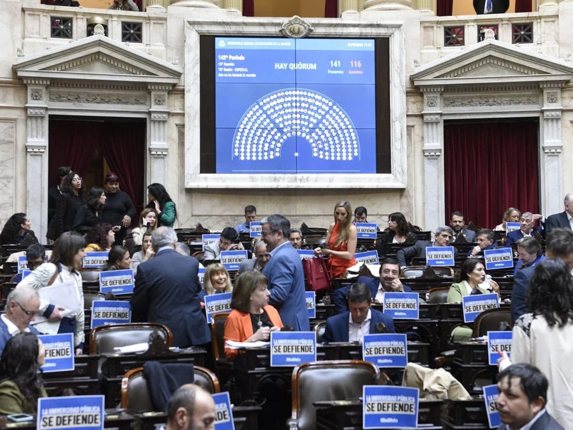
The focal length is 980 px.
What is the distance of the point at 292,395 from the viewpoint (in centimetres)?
604

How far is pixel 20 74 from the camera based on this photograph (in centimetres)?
1456

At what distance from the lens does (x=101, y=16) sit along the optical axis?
50.1 feet

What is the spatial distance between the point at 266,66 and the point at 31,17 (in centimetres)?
370

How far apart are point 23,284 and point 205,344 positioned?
5.65ft

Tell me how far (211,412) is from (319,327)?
11.6 feet

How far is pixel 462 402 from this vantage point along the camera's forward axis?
5.46 m

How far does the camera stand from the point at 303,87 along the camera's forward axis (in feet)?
51.3

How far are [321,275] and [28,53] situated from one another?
24.1 ft

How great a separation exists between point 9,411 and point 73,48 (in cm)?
1048

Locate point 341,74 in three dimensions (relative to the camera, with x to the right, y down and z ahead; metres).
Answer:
(0.88, -2.26, 15.72)

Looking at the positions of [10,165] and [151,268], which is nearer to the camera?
[151,268]

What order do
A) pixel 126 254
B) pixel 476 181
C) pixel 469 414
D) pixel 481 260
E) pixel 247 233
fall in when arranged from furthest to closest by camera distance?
pixel 476 181
pixel 247 233
pixel 481 260
pixel 126 254
pixel 469 414

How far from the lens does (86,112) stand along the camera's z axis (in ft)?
49.7

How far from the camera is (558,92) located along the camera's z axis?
15.6 meters

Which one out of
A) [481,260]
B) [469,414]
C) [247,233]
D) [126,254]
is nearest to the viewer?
[469,414]

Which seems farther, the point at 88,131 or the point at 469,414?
the point at 88,131

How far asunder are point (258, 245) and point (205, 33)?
24.4 feet

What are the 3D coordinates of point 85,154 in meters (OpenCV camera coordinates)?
(-3.23, -0.97, 15.64)

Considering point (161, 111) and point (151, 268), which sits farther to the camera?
point (161, 111)

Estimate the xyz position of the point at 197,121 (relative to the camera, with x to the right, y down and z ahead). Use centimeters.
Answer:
(-140, -148, 1537)

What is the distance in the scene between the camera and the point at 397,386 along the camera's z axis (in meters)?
5.65

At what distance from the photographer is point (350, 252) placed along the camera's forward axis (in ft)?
32.9
